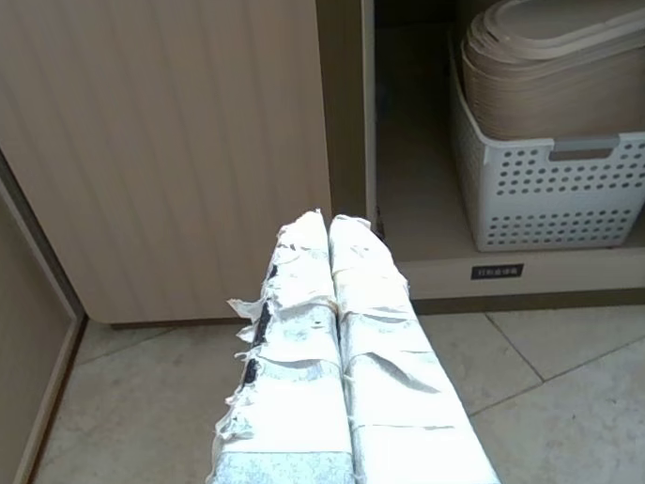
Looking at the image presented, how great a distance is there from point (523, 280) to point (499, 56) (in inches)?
12.63

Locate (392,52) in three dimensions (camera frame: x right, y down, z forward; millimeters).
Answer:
(148, -400, 1322)

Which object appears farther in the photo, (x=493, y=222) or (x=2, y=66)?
(x=493, y=222)

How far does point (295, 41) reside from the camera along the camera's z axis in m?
0.66

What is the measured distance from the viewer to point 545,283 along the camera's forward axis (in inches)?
35.37

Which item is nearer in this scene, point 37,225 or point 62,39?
point 62,39

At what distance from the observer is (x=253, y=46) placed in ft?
2.15

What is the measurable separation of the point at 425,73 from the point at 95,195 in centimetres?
74.0

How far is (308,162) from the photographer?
76.3 cm

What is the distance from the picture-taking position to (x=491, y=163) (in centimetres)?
81.3

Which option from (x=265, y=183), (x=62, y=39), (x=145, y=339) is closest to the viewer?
(x=62, y=39)

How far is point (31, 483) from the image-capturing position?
78.2cm

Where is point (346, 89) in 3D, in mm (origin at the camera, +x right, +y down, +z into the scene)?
(26, -167, 685)

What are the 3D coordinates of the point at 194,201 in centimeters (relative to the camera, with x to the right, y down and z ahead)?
(-17.0, -5.3, 80.1)

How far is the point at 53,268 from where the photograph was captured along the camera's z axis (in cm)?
89.0

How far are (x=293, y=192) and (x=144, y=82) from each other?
0.755ft

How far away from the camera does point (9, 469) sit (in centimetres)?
74.7

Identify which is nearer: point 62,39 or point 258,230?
point 62,39

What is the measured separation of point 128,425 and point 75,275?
238mm

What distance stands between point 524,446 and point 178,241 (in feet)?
1.77

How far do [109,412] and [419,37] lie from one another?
38.67 inches

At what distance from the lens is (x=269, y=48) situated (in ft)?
2.16

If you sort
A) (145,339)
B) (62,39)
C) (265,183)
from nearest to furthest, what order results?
(62,39)
(265,183)
(145,339)
